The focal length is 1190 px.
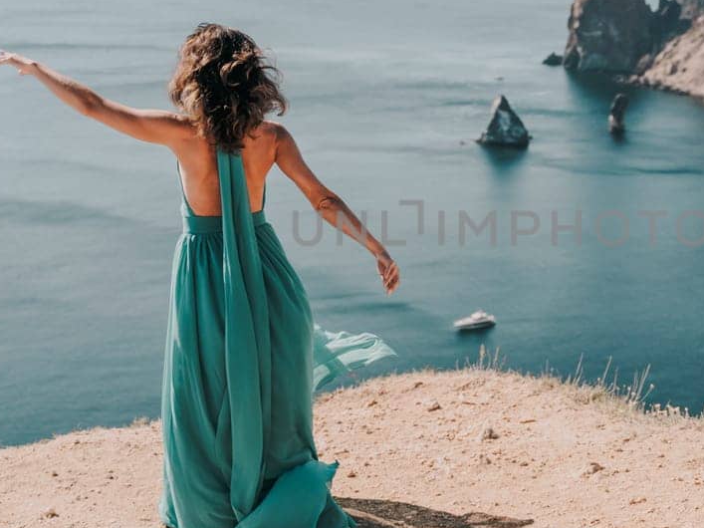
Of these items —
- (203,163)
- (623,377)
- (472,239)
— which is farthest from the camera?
(472,239)

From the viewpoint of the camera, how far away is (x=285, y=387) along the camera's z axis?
7.37 metres

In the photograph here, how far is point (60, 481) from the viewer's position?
9.17m

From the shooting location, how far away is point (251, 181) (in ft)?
23.8

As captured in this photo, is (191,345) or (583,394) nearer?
(191,345)

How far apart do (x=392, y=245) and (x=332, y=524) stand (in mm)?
54463

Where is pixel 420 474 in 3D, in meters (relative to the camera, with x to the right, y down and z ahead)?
(0.50, 1.52, 8.70)

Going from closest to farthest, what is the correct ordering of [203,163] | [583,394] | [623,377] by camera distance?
[203,163], [583,394], [623,377]

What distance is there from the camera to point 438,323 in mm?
52688

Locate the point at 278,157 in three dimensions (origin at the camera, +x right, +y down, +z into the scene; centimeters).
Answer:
(-43, -64, 725)

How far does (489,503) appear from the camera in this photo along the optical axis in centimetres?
793

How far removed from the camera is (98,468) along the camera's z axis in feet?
31.0

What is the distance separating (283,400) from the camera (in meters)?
7.36

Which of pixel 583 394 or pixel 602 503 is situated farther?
pixel 583 394

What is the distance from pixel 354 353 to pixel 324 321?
137 ft

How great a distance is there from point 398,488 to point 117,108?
3.33 meters

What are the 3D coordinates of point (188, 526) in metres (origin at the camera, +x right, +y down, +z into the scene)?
(-0.95, 1.56, 7.35)

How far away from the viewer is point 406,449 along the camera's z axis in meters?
9.37

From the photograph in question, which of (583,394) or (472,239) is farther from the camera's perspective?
(472,239)

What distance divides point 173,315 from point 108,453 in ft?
10.0

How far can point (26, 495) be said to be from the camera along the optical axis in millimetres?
8913

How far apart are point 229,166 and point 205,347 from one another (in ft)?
3.52

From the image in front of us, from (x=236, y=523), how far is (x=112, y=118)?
97.9 inches
